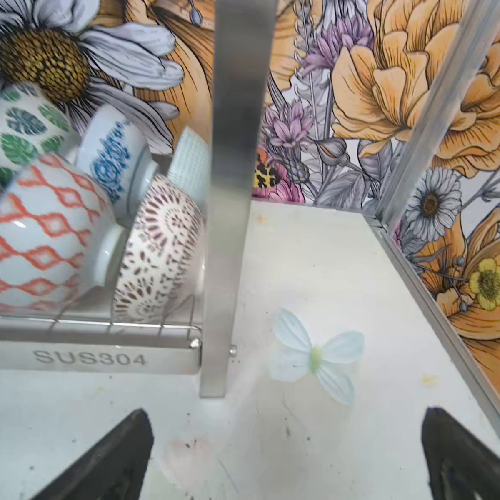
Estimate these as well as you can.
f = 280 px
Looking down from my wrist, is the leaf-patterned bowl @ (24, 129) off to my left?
Yes.

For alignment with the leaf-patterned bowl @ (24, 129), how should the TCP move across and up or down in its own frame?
Left: 23.0 cm, up: 7.7 cm.

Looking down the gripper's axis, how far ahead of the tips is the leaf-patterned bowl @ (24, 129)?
21.4 cm.

